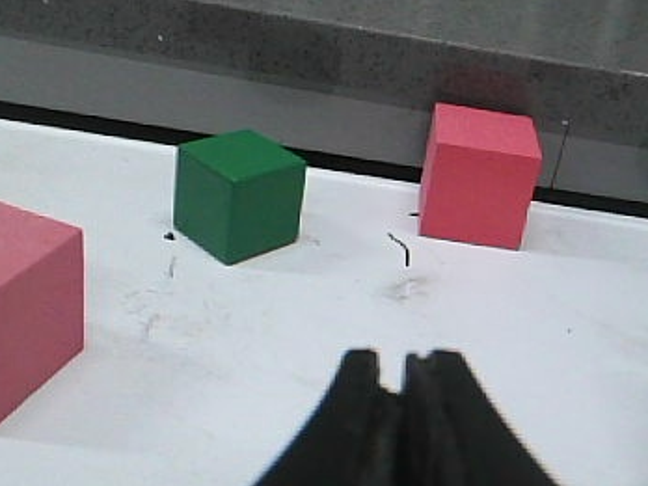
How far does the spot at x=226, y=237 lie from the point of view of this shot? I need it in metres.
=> 0.462 metres.
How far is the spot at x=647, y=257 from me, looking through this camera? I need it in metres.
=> 0.530 metres.
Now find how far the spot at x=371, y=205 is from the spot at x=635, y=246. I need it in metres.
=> 0.162 metres.
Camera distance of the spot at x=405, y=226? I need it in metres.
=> 0.529 metres.
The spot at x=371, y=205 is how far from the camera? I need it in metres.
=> 0.547 metres.
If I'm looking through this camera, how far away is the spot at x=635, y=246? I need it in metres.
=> 0.540 metres.
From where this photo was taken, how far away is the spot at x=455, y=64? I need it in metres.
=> 0.539 metres.
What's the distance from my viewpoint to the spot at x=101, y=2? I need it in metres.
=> 0.547 metres.
